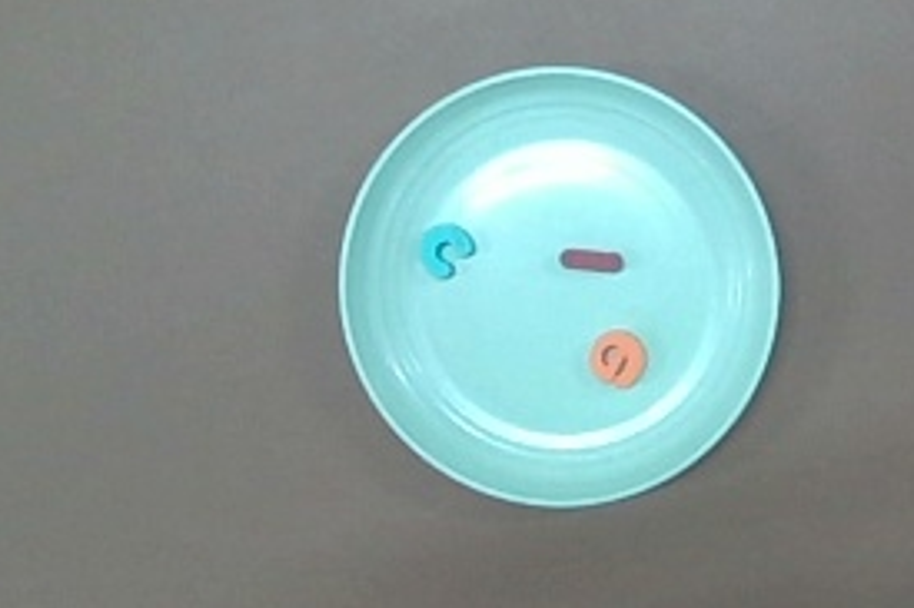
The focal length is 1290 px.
### How much is the width of the plate at column 556, row 257, in metres? Roughly is fine.
0.20 meters.

